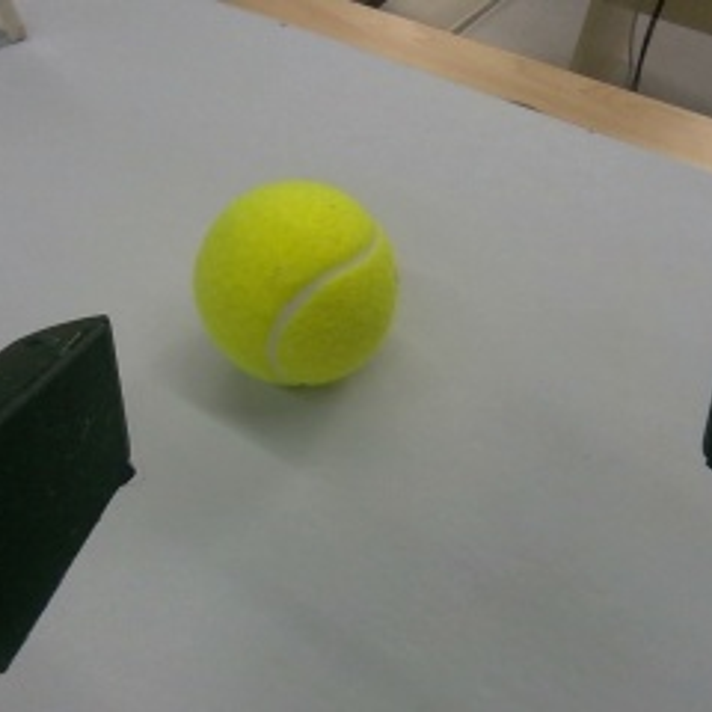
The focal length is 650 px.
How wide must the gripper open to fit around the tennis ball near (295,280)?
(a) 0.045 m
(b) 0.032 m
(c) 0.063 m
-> c
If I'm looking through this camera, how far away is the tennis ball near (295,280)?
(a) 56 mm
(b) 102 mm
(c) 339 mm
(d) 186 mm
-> d
